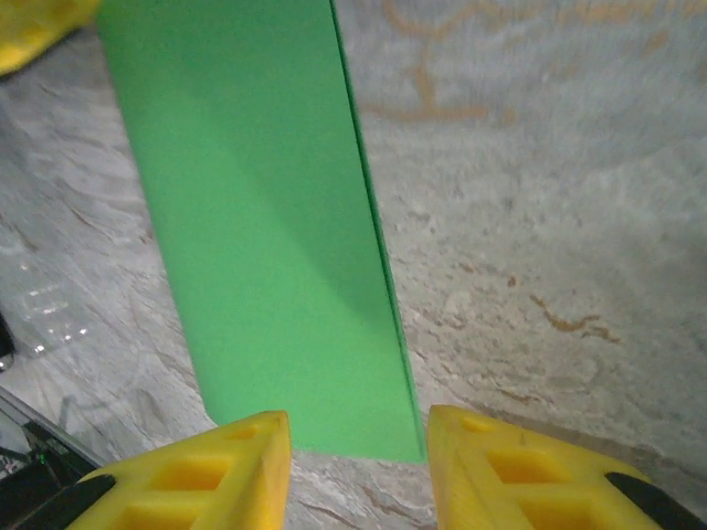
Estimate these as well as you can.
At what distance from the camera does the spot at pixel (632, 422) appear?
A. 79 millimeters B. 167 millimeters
A

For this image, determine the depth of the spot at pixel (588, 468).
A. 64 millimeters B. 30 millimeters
A

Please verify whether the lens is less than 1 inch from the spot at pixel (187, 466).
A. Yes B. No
B

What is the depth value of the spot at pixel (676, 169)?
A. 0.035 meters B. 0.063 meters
B

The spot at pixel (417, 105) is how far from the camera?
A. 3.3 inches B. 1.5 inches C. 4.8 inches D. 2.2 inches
A

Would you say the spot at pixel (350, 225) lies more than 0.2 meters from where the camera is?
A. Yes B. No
B

